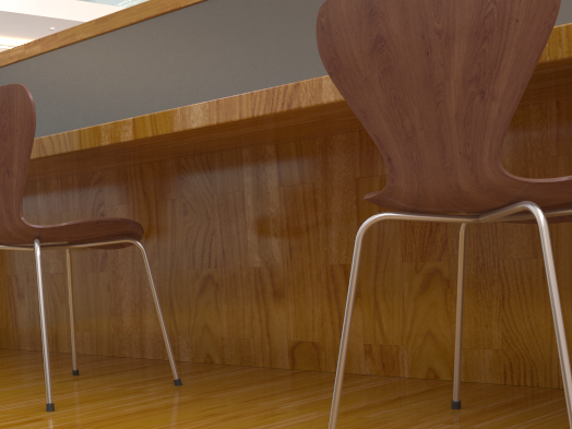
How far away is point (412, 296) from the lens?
2.15 m

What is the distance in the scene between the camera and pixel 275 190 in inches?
95.1

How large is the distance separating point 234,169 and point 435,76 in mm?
1185

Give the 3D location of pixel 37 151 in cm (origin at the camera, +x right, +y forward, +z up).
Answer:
(-60, 232, 15)

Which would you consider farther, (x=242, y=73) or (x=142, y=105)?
(x=142, y=105)

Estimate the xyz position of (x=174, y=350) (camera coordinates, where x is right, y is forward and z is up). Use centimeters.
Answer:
(-31, 268, -38)

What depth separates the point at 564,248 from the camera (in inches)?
75.7

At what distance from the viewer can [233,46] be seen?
2.56 m

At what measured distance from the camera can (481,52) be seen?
1330 millimetres

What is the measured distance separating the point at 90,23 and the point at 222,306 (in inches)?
39.8

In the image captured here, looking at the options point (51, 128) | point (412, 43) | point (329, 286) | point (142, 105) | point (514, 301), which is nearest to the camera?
point (412, 43)

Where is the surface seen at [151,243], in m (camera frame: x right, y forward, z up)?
(-0.38, 2.74, -0.08)

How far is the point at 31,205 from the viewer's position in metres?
3.14

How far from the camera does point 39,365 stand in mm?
2752

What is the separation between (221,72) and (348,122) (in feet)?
2.15

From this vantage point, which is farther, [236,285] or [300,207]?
[236,285]

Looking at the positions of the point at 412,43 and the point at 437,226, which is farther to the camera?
the point at 437,226

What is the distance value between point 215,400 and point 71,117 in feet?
4.50

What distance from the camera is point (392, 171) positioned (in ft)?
4.79

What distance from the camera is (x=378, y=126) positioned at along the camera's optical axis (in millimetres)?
1462

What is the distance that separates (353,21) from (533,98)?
551mm

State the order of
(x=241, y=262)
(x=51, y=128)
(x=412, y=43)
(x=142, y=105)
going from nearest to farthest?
(x=412, y=43) → (x=241, y=262) → (x=142, y=105) → (x=51, y=128)

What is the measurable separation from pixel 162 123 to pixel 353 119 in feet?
1.28
